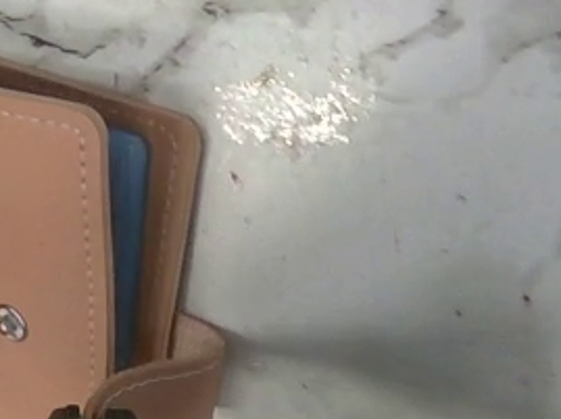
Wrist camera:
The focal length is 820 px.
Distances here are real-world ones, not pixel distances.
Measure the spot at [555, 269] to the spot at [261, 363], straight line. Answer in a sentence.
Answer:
Measured in 3D, the distance from the spot at [555, 269] to the spot at [261, 363] is 0.058 m.
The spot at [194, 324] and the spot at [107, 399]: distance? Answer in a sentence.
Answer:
From the spot at [194, 324] to the spot at [107, 399] it is 0.029 m.
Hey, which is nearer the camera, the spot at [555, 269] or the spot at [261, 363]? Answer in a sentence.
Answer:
Between the spot at [555, 269] and the spot at [261, 363], the one more in the foreground is the spot at [555, 269].
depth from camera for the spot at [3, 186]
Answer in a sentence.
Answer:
The image puts the spot at [3, 186] at a depth of 0.146 m.
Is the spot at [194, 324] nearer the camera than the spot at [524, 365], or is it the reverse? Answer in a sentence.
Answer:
Looking at the spot at [194, 324] and the spot at [524, 365], what sits nearer the lens is the spot at [524, 365].
